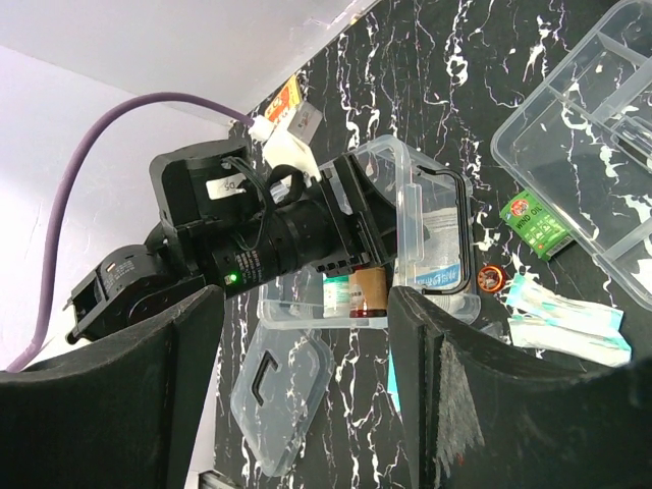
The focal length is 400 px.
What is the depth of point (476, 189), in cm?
40.8
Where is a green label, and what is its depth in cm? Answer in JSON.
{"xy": [526, 214], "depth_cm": 34.3}
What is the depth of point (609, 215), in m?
0.314
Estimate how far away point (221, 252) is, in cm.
29.8
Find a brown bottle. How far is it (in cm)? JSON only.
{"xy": [368, 284], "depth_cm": 44.9}
